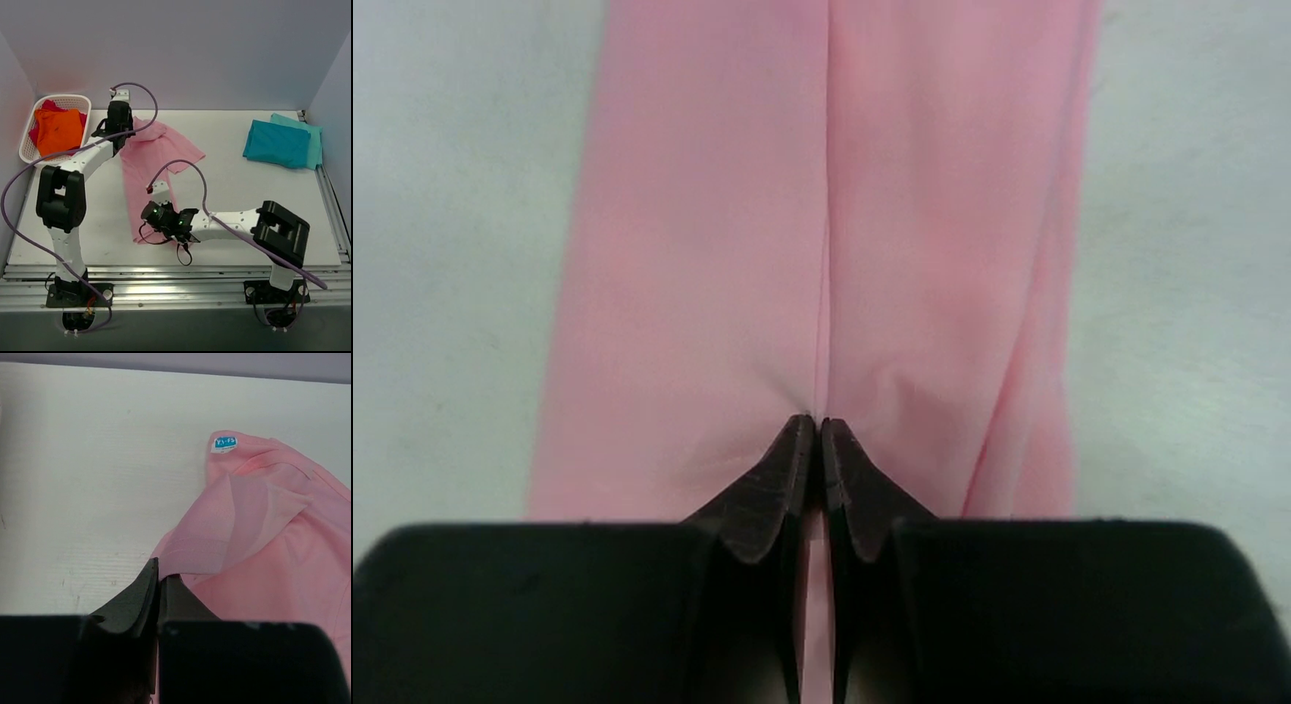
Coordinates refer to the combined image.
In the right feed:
distance from camera to the spot at pixel (784,395)?
A) 12.2 cm B) 50.4 cm C) 31.4 cm D) 19.6 cm

D

Find the distance between the pink cloth at pixel (704,263) and the camera.
A) 13.9 cm B) 20.2 cm C) 6.6 cm D) 9.6 cm

B

How far does the camera sit from the spot at pixel (511,42)?
A) 44.0 cm B) 21.6 cm C) 89.7 cm

B

Estimate the distance that separates the pink cloth at pixel (704,263) and the spot at pixel (561,451).
A) 4.5 cm B) 27.3 cm C) 14.9 cm D) 8.2 cm

D

Check whether the distance from the camera to the spot at pixel (1075,510) is below 40 cm.
A) Yes B) No

A

What's the camera depth reading for the spot at pixel (688,243)?
A) 20.3 cm B) 4.1 cm C) 11.9 cm D) 7.0 cm

A

